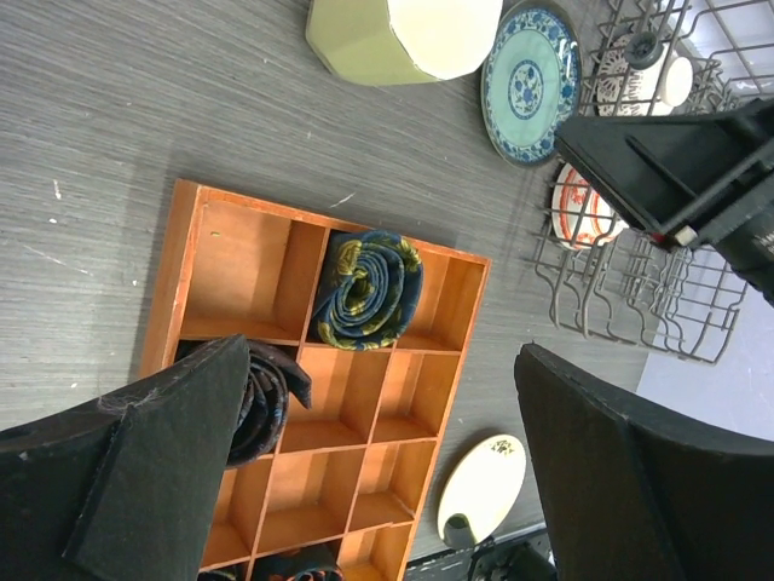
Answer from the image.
Prompt: How much lateral travel brings the tool tip in line with the small round teal patterned plate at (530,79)? No need to be exact. Tell me briefly.
Response: 6 inches right or so.

Prompt: 2.9 inches forward along the gripper axis — would that still leave it short of the rack at (342,483)?
Response: No

Prompt: From where this photo was taken, how far away is the small round teal patterned plate? No need to be exact. Tell me briefly.
Response: About 18 inches from the camera.

Prompt: Figure out whether the rack at (342,483) lies left or right of the hand. Tell me briefly.
Response: Left, that's it.

